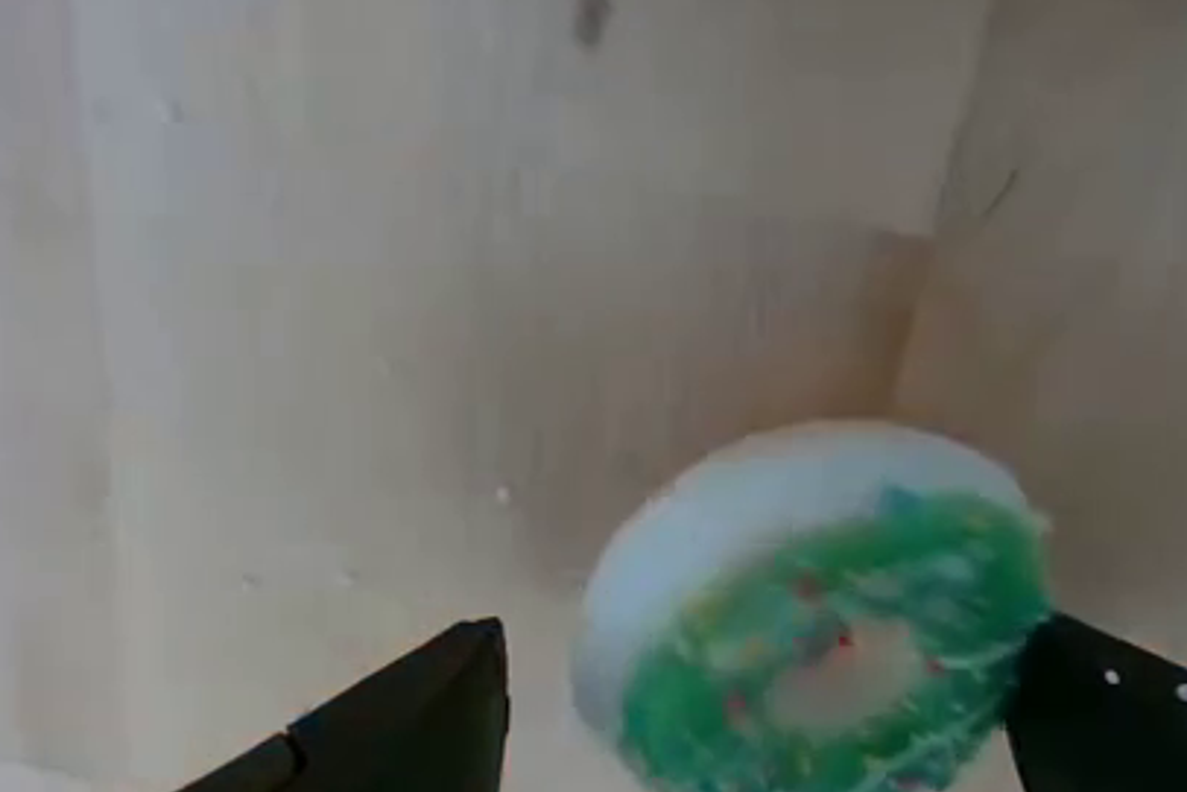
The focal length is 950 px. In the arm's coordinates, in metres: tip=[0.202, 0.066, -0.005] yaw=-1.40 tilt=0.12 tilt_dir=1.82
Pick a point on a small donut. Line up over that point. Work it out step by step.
Small donut: at (814, 623)
Going straight down, the gripper lands at: (747, 636)
Offset right in the picture: about 0.006 m
Offset up in the picture: about 0.011 m
Picture right, in the arm's axes = (cos(yaw), sin(yaw)) = (cos(-1.40), sin(-1.40)) = (0.170, -0.985)
Picture up, in the arm's axes = (-sin(yaw), cos(yaw)) = (0.985, 0.170)
Move = offset right * picture right + offset up * picture up = 0.006 * (0.170, -0.985) + 0.011 * (0.985, 0.170) = (0.012, -0.004) m
New position = tip + move = (0.202, 0.066) + (0.012, -0.004) = (0.214, 0.062) m
Distance to move = sqrt(0.012^2 + (-0.004)^2) = 0.013 m
Lined up to begin with (within 0.02 m)? 0.013 < 0.02, so yes
